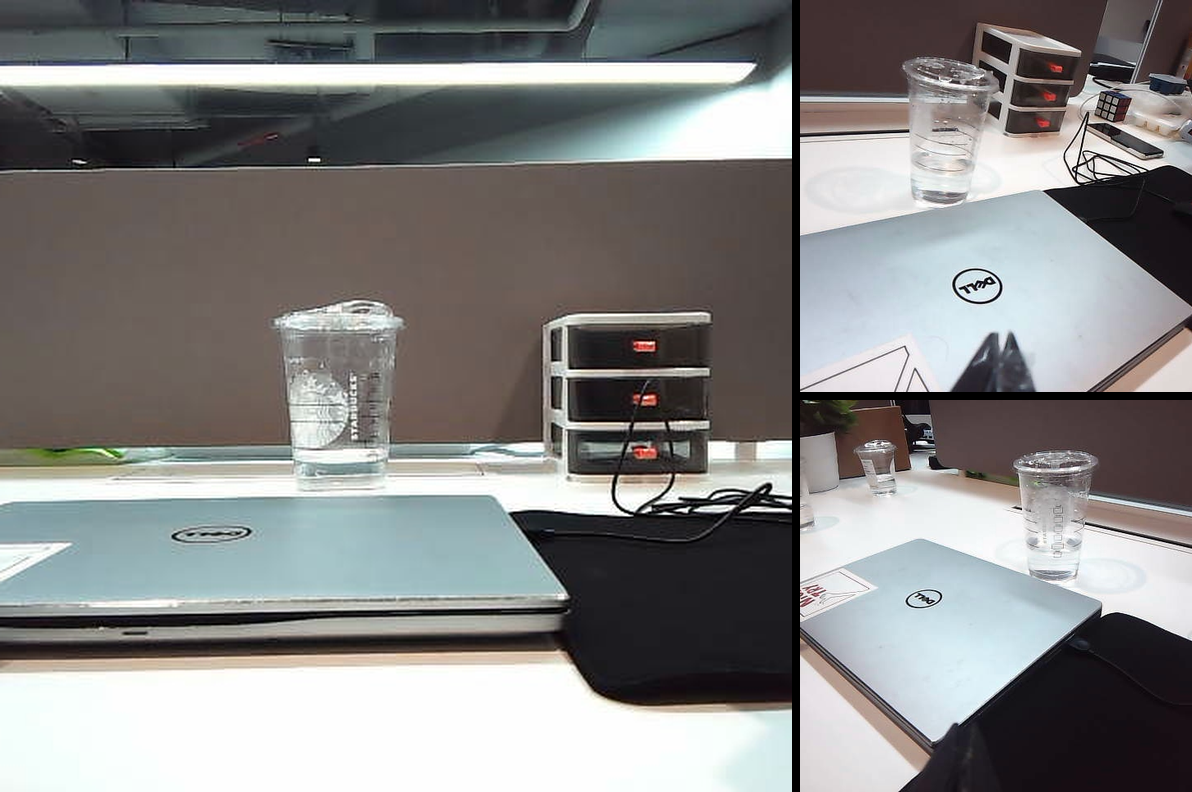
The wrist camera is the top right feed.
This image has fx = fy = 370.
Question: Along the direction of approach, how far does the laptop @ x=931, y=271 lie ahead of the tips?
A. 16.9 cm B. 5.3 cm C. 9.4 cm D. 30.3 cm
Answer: A

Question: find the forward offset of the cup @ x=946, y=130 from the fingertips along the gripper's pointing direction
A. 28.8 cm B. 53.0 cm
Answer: A

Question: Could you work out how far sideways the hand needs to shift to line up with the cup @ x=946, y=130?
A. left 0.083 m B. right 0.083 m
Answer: A

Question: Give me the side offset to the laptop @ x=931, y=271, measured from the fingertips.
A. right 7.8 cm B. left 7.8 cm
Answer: B

